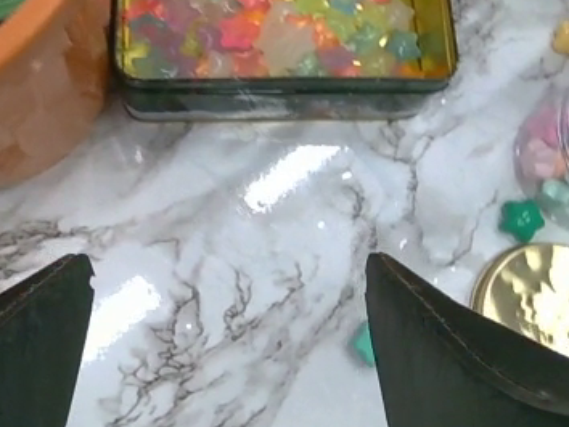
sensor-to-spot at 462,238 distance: 0.353 m.
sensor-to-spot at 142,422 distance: 0.309 m.
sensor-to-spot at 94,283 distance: 0.319 m.
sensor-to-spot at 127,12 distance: 0.335 m.
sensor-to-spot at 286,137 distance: 0.349 m.
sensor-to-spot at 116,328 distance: 0.316 m.
